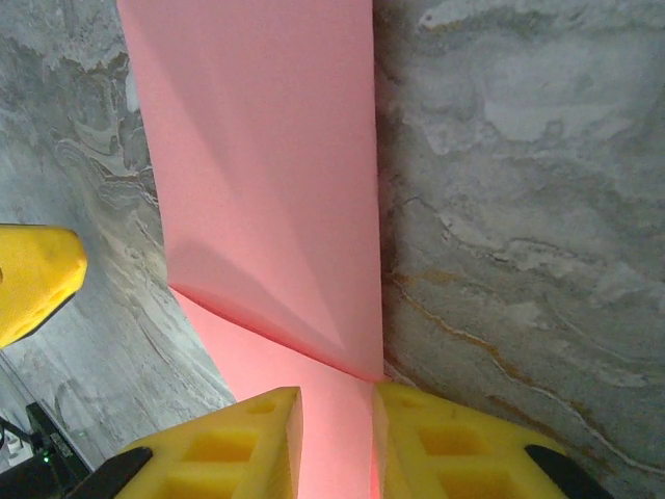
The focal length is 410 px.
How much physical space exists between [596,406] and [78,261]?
18.3 centimetres

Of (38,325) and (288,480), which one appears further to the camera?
(38,325)

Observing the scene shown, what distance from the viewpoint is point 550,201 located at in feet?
0.218

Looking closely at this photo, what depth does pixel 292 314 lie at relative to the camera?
114 millimetres

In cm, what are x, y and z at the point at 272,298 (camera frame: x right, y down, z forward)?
(-1.8, 1.4, 11.8)

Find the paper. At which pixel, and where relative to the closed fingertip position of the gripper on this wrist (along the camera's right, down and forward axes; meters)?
(270, 187), offset (-0.018, -0.052, 0.014)

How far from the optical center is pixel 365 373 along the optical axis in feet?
0.330

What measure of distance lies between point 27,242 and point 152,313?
5.7 cm

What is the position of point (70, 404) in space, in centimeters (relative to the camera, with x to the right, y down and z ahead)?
(-22.4, 13.2, 34.2)

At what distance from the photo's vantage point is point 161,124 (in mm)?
134

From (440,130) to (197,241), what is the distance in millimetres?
92

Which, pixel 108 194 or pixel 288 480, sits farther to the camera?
pixel 108 194

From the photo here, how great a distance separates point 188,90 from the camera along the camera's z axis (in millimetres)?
120

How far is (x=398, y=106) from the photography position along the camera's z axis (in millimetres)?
80

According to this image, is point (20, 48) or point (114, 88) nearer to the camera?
point (114, 88)

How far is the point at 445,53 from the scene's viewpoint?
0.234ft

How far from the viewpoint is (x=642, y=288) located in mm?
61
